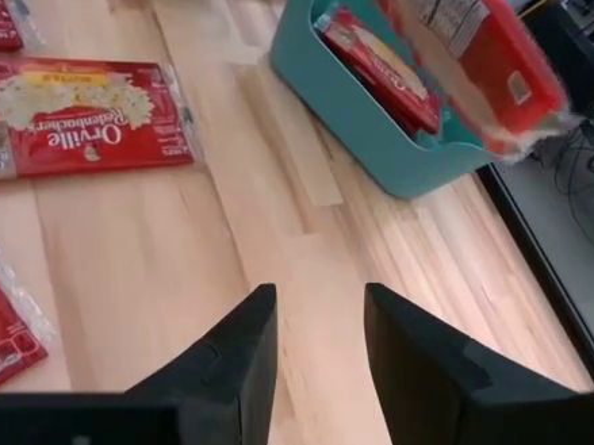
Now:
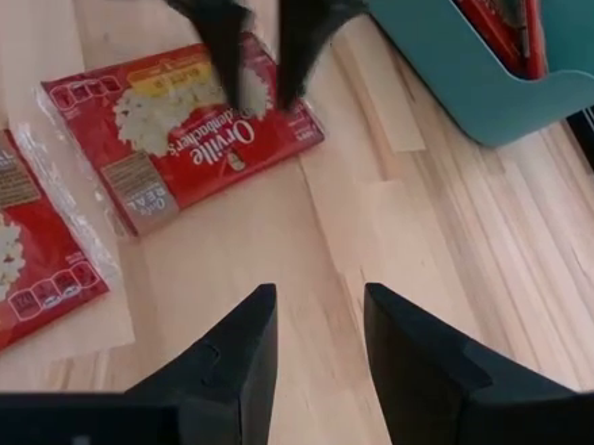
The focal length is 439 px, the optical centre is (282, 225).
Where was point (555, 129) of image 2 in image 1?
[464, 179]
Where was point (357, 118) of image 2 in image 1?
[280, 179]
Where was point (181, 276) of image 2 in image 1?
[117, 336]
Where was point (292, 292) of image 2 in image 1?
hidden
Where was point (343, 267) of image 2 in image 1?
hidden
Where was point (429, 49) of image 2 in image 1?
[342, 115]
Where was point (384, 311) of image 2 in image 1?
on the gripper
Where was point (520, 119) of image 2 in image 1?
[422, 175]
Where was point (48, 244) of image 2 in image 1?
out of view
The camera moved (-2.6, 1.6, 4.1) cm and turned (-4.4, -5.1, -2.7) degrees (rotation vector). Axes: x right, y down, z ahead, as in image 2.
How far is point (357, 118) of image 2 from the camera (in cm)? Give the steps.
Same point in image 1: (280, 179)
Lens distortion: small
Without the rotation = (280, 179) rotated by (4.4, 5.1, 2.7) degrees = (322, 145)
Disparity in x = 322 - 357 = -35 px
Pixels from centre = 322 - 282 = 40 px
Depth = (focal length · move right - pixels from centre · move ahead) / disparity = (439 · (-2.6) - 40 · 4.1) / (-35) = (-1141.4 - 164) / (-35) = -1305.4 / (-35) = 37.3 cm
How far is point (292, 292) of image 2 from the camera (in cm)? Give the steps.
Same point in image 1: hidden, so can't triangulate
Estimated depth ≈ 28.5 cm
